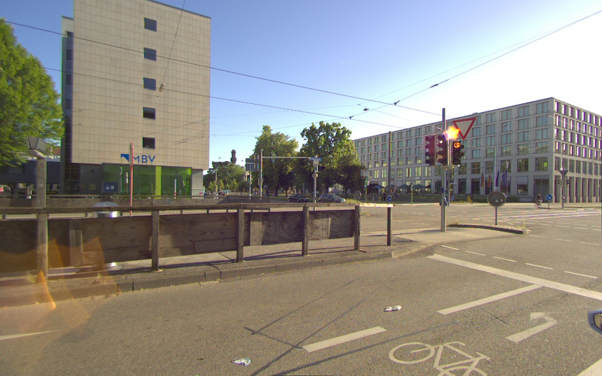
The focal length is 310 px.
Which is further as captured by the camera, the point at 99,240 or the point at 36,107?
the point at 36,107

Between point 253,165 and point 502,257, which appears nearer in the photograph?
point 502,257

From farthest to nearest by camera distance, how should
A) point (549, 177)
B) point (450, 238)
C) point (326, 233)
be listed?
point (549, 177) > point (450, 238) > point (326, 233)

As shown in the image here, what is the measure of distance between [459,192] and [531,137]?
1979 cm

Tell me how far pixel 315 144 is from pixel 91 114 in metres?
42.0

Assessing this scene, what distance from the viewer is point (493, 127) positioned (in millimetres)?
79996

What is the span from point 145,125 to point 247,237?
3516 cm

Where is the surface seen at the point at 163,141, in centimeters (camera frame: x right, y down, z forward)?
(-1651, -558, 3657)

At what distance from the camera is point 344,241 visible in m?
8.11

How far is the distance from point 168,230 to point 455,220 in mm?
14766

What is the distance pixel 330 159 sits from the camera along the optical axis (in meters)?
68.6

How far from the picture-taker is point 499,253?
7559 mm

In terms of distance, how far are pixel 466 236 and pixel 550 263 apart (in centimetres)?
349

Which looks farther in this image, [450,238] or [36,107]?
[36,107]

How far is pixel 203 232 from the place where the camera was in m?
5.47

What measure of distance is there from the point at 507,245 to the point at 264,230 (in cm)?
694

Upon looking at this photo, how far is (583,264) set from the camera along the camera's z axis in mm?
6506

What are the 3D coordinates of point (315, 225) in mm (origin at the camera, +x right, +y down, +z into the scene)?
(271, 740, 6743)

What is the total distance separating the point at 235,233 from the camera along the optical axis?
5.74 m

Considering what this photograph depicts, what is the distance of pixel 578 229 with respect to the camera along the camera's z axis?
40.6ft

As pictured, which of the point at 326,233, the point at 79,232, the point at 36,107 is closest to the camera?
the point at 79,232

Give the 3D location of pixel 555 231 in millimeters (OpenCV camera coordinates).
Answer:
(9577, 1490, 11715)

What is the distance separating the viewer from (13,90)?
22559mm
